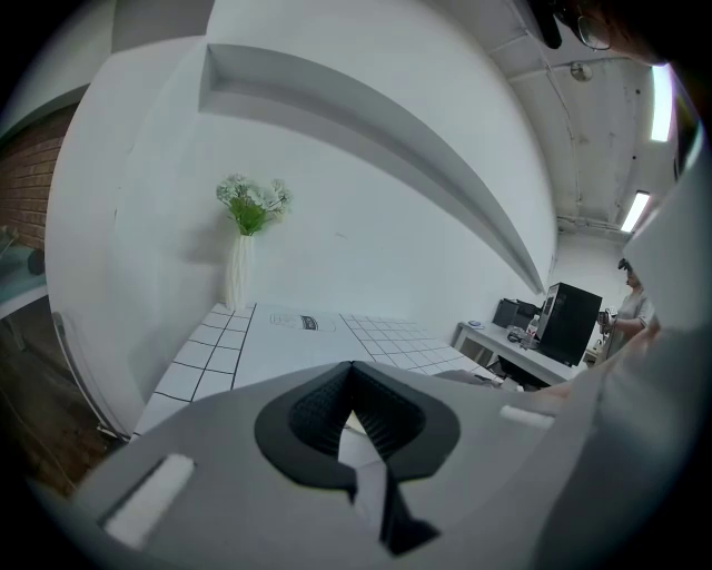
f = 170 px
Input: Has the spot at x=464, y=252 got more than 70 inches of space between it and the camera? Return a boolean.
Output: False
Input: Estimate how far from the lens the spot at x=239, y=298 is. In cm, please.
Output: 40.2 centimeters, roughly.
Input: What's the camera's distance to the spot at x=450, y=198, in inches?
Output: Approximately 26.8 inches.
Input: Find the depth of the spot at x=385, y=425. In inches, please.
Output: Maybe 2.6 inches.
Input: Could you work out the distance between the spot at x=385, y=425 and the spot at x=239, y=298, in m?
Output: About 0.468 meters.
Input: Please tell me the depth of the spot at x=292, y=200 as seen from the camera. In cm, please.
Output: Depth: 45.2 centimeters.
